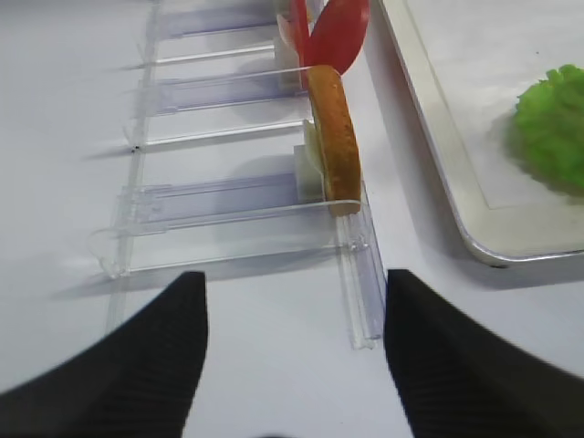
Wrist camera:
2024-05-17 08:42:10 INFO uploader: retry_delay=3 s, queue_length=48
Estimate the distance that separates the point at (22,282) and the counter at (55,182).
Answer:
Approximately 79 millimetres.
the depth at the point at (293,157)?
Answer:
Approximately 342 millimetres.
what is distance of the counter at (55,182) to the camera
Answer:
Approximately 348 millimetres.
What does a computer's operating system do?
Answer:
It manages the computer's hardware and lets other programs run on it.
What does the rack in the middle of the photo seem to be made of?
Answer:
It seems to be made of clear plastic.
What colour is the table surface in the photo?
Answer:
The table surface is white.
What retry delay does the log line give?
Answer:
3 s
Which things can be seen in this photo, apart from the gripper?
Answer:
A clear rack holding a brown item and a red item, a tray, and something leafy and green
